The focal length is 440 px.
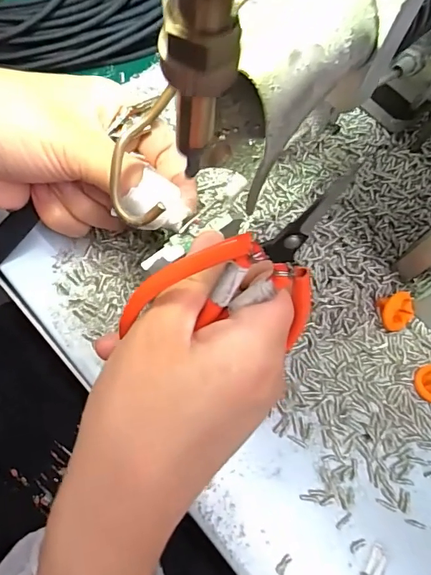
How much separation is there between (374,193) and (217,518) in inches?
7.50

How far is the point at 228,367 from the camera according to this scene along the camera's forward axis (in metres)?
0.145

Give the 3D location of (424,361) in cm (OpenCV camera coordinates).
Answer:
(10.6, 3.8, 22.3)

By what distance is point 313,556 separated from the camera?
0.189m

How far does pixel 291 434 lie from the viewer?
0.677 ft

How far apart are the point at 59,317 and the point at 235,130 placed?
124 mm

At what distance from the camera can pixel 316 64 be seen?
0.415 feet

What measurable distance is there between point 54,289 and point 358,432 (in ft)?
0.538

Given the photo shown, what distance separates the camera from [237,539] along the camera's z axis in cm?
18.9

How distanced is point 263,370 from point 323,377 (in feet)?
0.248

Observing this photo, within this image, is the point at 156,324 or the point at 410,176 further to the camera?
the point at 410,176

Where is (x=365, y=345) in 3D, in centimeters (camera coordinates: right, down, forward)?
(7.7, 2.9, 22.3)

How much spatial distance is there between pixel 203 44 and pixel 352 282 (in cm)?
16.3

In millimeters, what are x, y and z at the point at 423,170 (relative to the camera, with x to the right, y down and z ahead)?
(124, -70, 262)

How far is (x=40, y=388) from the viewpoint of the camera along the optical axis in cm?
35.0

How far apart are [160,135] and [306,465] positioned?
167 millimetres

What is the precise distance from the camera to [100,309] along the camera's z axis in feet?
0.713

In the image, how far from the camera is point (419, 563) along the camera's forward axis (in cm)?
19.2

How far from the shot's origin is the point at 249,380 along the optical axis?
14.9cm

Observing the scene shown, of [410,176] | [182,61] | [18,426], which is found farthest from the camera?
[18,426]

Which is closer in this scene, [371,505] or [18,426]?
[371,505]

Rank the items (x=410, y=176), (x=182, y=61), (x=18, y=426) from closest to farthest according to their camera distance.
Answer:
(x=182, y=61), (x=410, y=176), (x=18, y=426)
